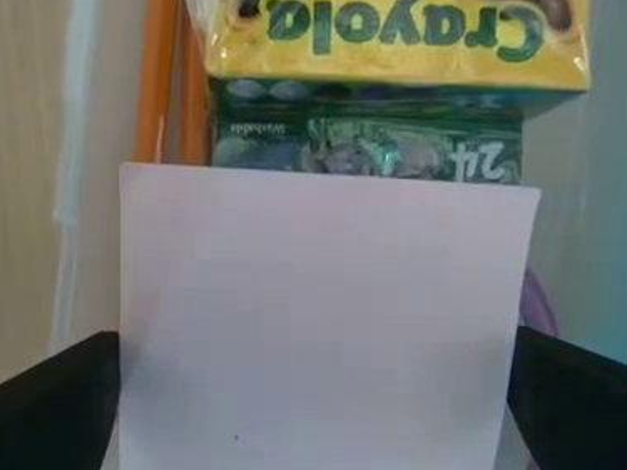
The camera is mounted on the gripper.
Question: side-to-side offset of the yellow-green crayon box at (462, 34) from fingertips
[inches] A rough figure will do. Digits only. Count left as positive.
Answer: -1

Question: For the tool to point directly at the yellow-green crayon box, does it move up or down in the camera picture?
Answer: up

